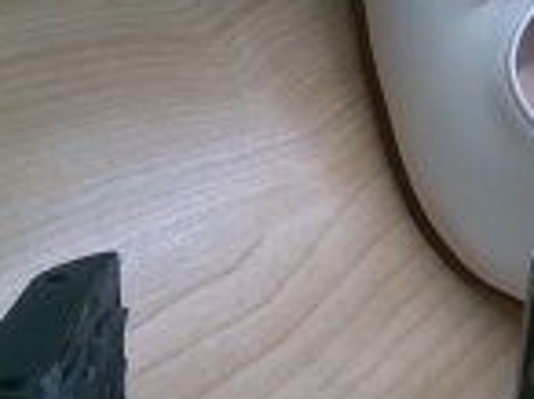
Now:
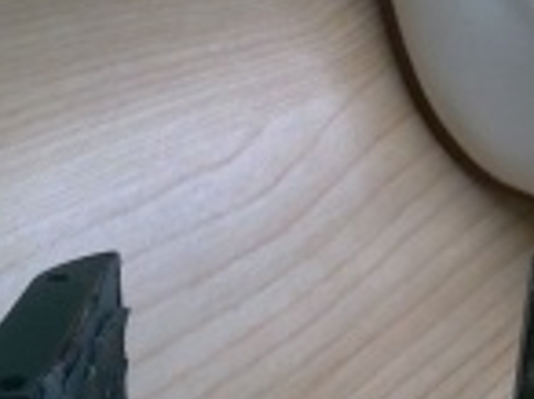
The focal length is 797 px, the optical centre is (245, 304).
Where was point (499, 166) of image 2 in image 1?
[487, 271]
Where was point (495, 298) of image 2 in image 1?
[483, 396]
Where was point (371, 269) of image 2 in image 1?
[366, 373]
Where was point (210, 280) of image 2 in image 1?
[213, 392]
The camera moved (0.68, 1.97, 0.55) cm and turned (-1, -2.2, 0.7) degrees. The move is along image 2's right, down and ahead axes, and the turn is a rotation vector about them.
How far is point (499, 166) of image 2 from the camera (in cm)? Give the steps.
Match in image 1: (487, 271)
Lens distortion: small
With the camera's turn undone = (487, 271) rotated by (1, 2.2, -0.7) degrees = (521, 253)
Disparity in y = 253 − 166 = 87 px
Pixels from centre = 253 − 304 = -51 px
Depth = (focal length × move down − pixels from centre × move ahead) / disparity = (797 × 1.97 − (-51) × 0.55) / 87 = (1570.09 − (-28.05)) / 87 = 1598.14 / 87 = 18.4 cm
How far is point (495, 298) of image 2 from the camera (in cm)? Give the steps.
Match in image 1: (483, 396)
Lens distortion: small
With the camera's turn undone = (483, 396) rotated by (1, 2.2, -0.7) degrees = (517, 380)
Disparity in y = 380 − 298 = 82 px
Pixels from centre = 380 − 304 = 76 px
Depth = (focal length × move down − pixels from centre × move ahead) / disparity = (797 × 1.97 − 76 × 0.55) / 82 = (1570.09 − 41.8) / 82 = 1528.29 / 82 = 18.6 cm
